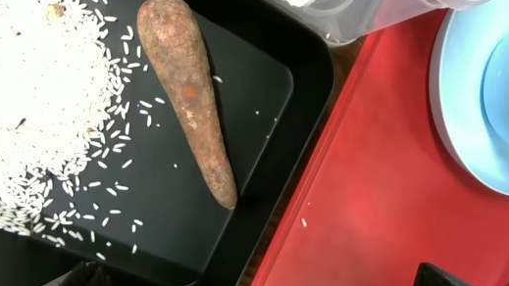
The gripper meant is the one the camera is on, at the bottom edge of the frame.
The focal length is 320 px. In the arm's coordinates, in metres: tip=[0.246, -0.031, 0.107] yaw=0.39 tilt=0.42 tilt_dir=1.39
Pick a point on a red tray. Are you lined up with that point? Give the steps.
Red tray: pixel (390, 211)
Going straight down, the gripper lands at: (218, 203)
Gap right in the image: about 0.133 m
Gap up in the image: about -0.014 m
Image right, in the arm's axes = (cos(yaw), sin(yaw)) = (cos(0.39), sin(0.39)) = (0.925, 0.380)
Image up, in the arm's axes = (-sin(yaw), cos(yaw)) = (-0.380, 0.925)
Move = gap right * image right + gap up * image up = 0.133 * (0.925, 0.380) + (-0.014) * (-0.380, 0.925) = (0.128, 0.038) m
Goal = tip + move = (0.246, -0.031) + (0.128, 0.038) = (0.374, 0.007) m
Distance to move = sqrt(0.128^2 + 0.038^2) = 0.134 m
Lined up (within 0.02 m)? 0.134 >= 0.02, so no
